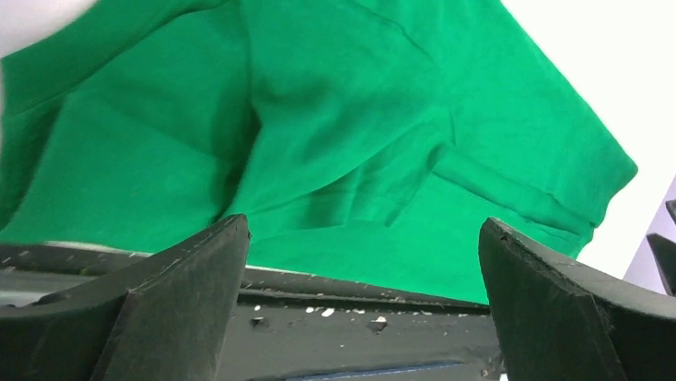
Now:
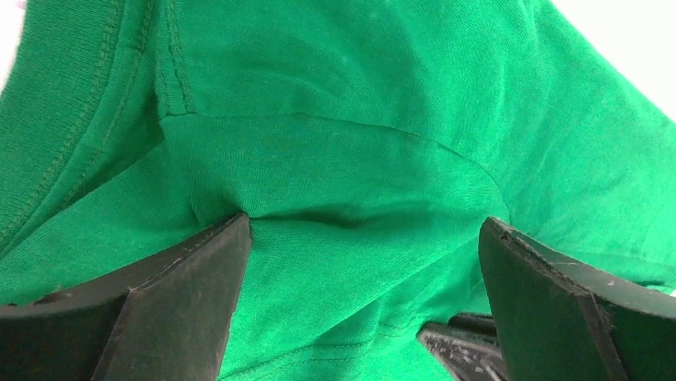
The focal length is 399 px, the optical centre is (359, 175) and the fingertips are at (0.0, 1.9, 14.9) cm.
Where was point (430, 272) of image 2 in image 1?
[395, 149]
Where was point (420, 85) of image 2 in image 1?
out of view
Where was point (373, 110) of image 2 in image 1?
out of view
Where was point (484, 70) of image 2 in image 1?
out of view
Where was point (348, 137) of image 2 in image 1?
[349, 11]
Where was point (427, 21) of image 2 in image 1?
out of view
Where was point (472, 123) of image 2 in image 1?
[425, 22]
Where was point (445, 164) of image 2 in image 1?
[408, 49]
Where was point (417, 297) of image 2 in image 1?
[385, 167]
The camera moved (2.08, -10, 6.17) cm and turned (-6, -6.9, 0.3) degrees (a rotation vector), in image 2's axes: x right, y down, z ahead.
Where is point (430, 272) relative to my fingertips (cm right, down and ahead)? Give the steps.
Match in image 1: (395, 149)
Lens distortion: small
Corrected for the turn = (395, 149) rotated by (6, 6.9, -0.3) degrees = (445, 105)
Disparity in y = 105 - 272 = -167 px
Pixels from centre = 105 - 175 = -70 px
Depth = (focal length * move down - pixels from centre * move ahead) / disparity = (399 * (-10) - (-70) * 6.17) / (-167) = (-3990 - (-431.9)) / (-167) = -3558.1 / (-167) = 21.3 cm
Right of the camera = (x - centre x) * depth / focal length = (430 - 359) * 21.3 / 399 = 3.8 cm
Down from the camera = (y - centre y) * depth / focal length = (272 - 175) * 21.3 / 399 = 5.2 cm
From the fingertips = (right, down, depth) - fingertips = (3.8, 5.2, 21.3) - (0.0, 1.9, 14.9) = (3.8, 3.3, 6.4) cm
Is that point where the fingertips would close? no
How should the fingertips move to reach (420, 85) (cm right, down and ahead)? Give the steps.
Match in image 1: out of view, so can't triangulate
Depth by eye: about 15.1 cm
Right of the camera = (x - centre x) * depth / focal length = (420 - 359) * 15.1 / 399 = 2.3 cm
Down from the camera = (y - centre y) * depth / focal length = (85 - 175) * 15.1 / 399 = -3.4 cm
From the fingertips = (right, down, depth) - fingertips = (2.3, -3.4, 15.1) - (0.0, 1.9, 14.9) = (2.3, -5.3, 0.2) cm
Is that point where the fingertips would close? no
